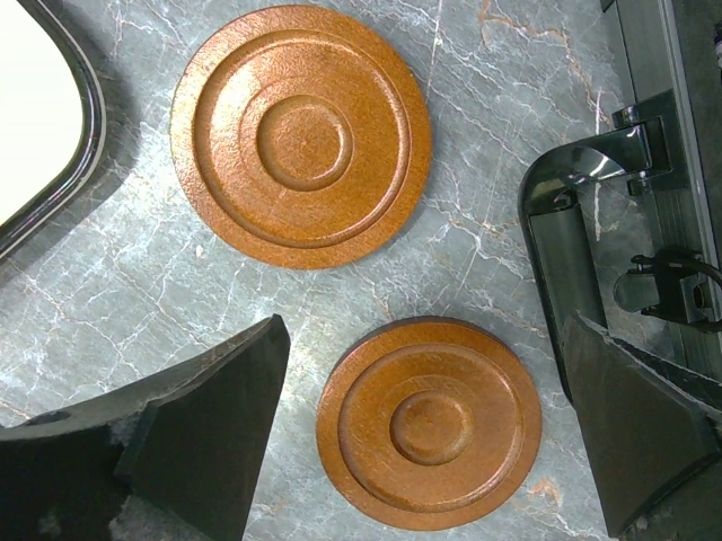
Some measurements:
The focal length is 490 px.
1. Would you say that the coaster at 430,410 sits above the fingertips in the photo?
no
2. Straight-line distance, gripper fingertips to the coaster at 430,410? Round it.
around 10 cm
